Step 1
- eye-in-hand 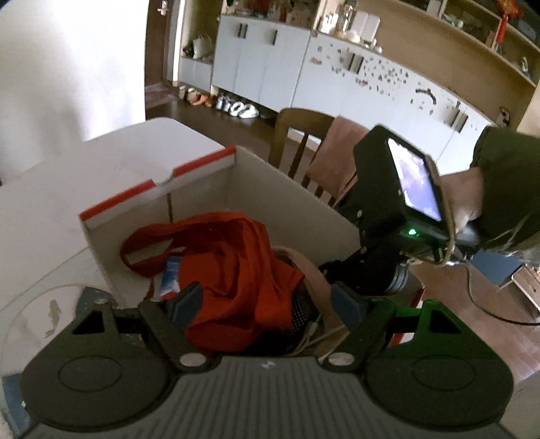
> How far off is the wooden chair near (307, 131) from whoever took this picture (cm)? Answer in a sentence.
By my estimate, the wooden chair near (307, 131) is 69.7cm from the camera.
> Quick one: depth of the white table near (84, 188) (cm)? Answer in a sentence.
From the lens, the white table near (84, 188) is about 34.8cm away.
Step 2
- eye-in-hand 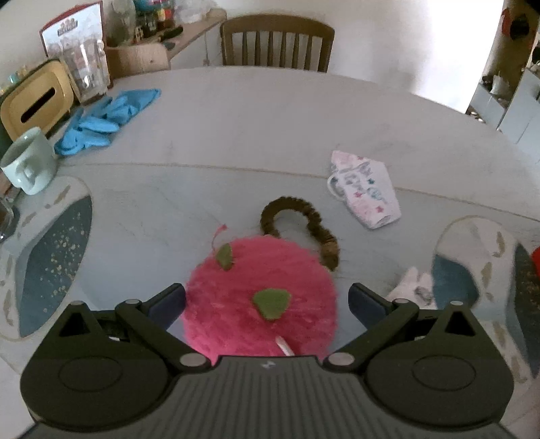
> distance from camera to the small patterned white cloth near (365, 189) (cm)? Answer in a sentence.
The depth of the small patterned white cloth near (365, 189) is 25.6cm.
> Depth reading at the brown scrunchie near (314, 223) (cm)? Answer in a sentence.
The brown scrunchie near (314, 223) lies at roughly 22.1cm from the camera.
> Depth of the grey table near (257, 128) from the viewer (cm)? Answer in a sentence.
The grey table near (257, 128) lies at roughly 31.7cm from the camera.
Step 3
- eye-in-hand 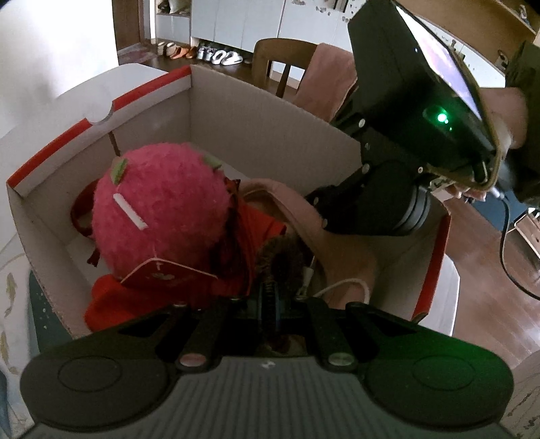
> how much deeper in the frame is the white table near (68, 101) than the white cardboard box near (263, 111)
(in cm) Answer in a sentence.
The front-to-back separation from the white cardboard box near (263, 111) back to the white table near (68, 101) is 12.2cm.
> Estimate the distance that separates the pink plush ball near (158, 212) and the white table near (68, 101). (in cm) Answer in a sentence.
A string stretched from the pink plush ball near (158, 212) to the white table near (68, 101) would measure 45.6cm.
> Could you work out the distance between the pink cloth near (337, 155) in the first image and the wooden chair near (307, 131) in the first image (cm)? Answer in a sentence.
In the real scene, the pink cloth near (337, 155) in the first image and the wooden chair near (307, 131) in the first image are separated by 11.7cm, point to point.
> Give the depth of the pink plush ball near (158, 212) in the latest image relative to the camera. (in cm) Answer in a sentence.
Seen from the camera, the pink plush ball near (158, 212) in the latest image lies at a depth of 12.1cm.
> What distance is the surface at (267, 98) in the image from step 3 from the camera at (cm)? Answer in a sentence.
The surface at (267, 98) in the image from step 3 appears at a camera distance of 19.7cm.
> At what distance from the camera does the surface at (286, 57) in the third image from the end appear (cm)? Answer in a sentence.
The camera sees the surface at (286, 57) in the third image from the end at a depth of 170.9cm.
